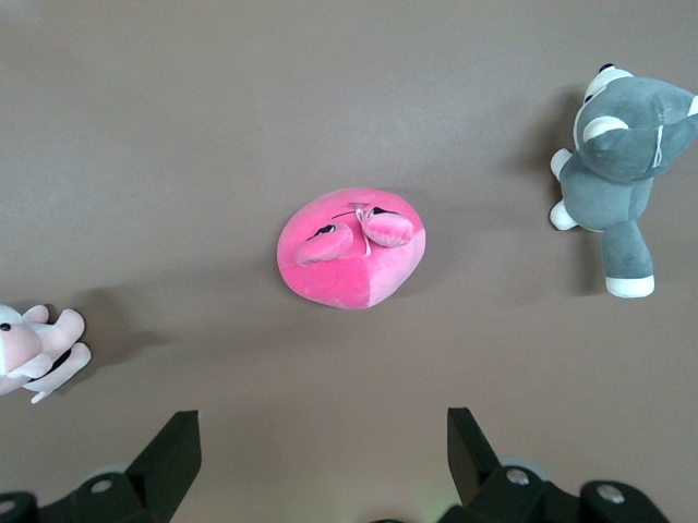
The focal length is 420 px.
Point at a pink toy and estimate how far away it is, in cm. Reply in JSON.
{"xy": [350, 247], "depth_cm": 45.0}
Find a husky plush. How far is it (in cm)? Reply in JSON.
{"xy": [636, 122], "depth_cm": 43.3}
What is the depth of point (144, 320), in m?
0.633
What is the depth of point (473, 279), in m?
0.617
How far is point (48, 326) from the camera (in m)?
0.586
